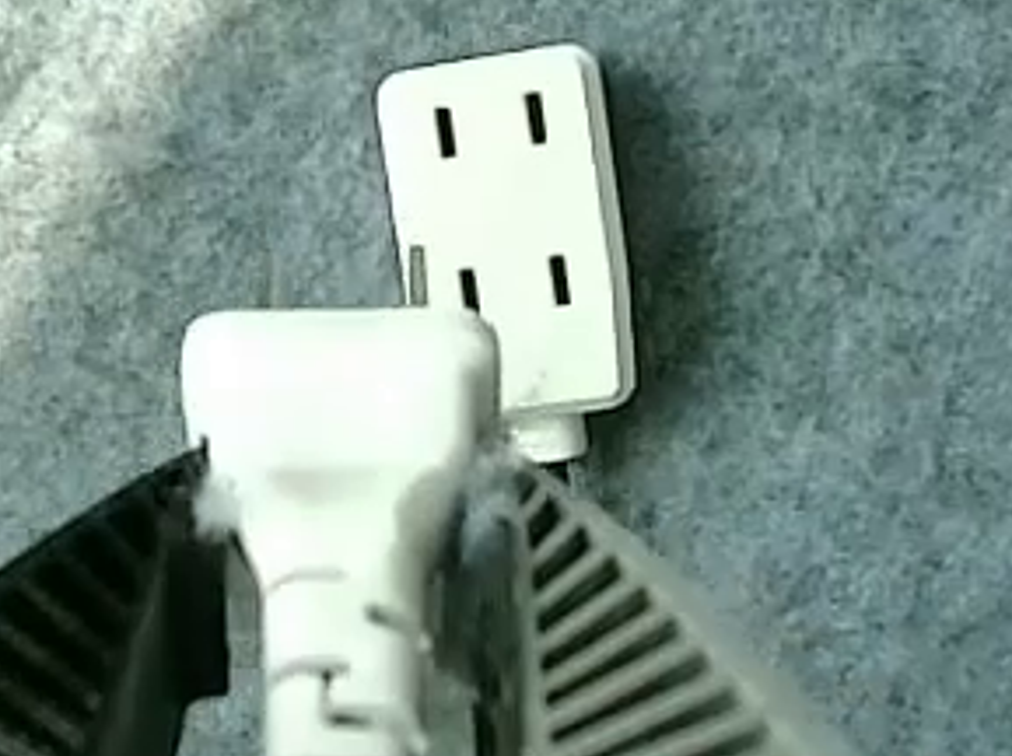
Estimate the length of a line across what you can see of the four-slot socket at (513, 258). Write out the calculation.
Real size ≈ 2.9 cm
Edges: (405, 274), (623, 243)
Size in the image = √((623 − 405)² + (274 − 243)²) = 220 px
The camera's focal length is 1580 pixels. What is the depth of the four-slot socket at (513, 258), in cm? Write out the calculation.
Distance = focal length × real size ÷ size in the image = 1580 × 2.9 ÷ 220 = 20.8 cm
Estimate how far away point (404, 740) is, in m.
0.11
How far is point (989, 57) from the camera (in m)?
0.22
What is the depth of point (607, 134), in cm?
22.5
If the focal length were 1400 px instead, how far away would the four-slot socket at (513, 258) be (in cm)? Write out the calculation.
Distance = focal length × real size ÷ size in the image = 1400 × 2.9 ÷ 220 = 18.5 cm
